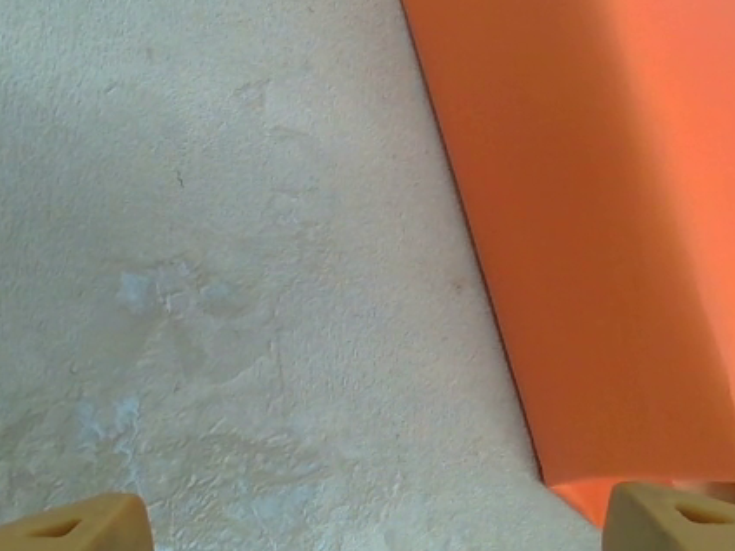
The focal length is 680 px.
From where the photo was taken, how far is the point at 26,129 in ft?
0.500

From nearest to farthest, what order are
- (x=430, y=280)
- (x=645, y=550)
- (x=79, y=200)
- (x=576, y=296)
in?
(x=645, y=550)
(x=79, y=200)
(x=576, y=296)
(x=430, y=280)

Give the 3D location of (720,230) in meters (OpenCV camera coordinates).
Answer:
(0.082, -0.011, 0.157)

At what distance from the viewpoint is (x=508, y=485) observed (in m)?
0.200

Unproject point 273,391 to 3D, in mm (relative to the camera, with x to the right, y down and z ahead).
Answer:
(-23, 29, 170)

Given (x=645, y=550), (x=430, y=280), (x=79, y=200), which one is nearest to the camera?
(x=645, y=550)

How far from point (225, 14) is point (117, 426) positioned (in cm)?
11.1

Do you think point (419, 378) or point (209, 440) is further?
point (419, 378)

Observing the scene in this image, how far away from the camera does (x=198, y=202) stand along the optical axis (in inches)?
6.67

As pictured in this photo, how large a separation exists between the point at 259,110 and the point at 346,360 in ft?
0.235

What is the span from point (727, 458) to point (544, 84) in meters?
0.099

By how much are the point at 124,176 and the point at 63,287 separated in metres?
0.030

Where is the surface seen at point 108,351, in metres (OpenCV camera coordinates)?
(-0.058, 0.017, 0.152)

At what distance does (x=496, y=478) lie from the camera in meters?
0.198

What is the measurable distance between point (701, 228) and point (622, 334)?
3.2 cm

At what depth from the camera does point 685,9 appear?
168mm

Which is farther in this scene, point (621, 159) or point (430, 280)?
point (430, 280)

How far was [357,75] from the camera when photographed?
202mm

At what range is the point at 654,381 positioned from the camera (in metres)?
0.163

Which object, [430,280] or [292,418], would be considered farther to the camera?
[430,280]

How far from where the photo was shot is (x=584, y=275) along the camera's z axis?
175 millimetres

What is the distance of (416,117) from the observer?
0.211 metres

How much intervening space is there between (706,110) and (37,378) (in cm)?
16.6
